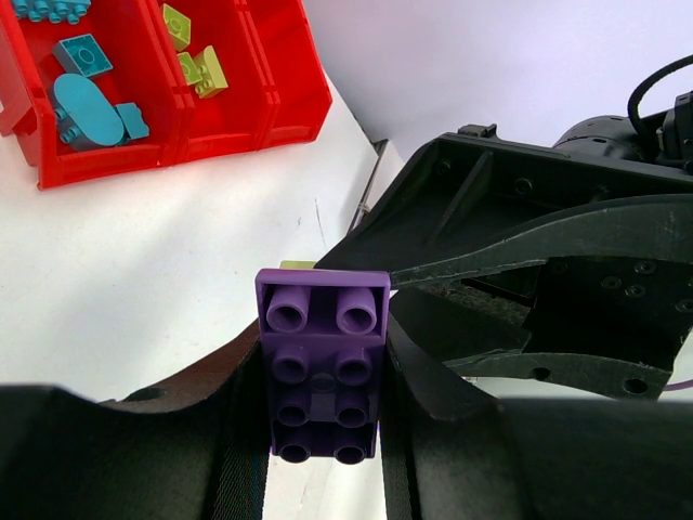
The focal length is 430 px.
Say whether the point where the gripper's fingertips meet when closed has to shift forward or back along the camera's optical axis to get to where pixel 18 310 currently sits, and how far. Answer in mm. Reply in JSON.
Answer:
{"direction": "forward", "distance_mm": 173}

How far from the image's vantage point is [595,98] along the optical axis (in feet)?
2.153

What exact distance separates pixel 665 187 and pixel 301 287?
0.110 meters

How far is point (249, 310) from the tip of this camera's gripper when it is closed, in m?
0.372

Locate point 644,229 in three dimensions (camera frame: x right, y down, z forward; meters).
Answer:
(0.085, -0.010, 0.119)

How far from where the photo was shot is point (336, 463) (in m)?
0.592

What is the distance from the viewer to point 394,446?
0.289 feet

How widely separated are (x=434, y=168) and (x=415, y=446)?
119 mm

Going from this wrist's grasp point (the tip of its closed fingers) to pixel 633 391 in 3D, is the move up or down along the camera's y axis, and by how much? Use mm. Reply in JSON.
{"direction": "down", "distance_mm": 29}

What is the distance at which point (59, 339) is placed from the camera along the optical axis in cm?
34.0

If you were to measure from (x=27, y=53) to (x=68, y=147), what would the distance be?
0.090 meters

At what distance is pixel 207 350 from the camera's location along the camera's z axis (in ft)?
1.475

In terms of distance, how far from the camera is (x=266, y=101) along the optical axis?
46.7cm

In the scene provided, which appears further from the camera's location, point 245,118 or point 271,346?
point 245,118

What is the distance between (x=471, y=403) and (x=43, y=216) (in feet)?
1.273

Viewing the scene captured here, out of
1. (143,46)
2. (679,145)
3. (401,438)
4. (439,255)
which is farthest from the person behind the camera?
(143,46)

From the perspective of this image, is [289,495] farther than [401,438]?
Yes

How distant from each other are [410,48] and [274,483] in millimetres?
656

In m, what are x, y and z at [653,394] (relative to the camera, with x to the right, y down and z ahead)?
(0.109, 0.047, 0.147)

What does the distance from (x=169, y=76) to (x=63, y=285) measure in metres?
0.200

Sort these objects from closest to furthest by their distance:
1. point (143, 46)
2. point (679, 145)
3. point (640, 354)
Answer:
point (640, 354)
point (679, 145)
point (143, 46)

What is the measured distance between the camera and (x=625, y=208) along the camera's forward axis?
11.8cm

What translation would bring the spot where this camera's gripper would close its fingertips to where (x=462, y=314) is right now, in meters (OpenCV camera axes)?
(0.051, 0.002, 0.014)

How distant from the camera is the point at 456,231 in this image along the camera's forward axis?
135 mm

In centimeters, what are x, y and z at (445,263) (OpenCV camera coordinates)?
(2.9, 0.0, 12.3)

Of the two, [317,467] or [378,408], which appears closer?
[378,408]

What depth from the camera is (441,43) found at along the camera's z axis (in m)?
0.656
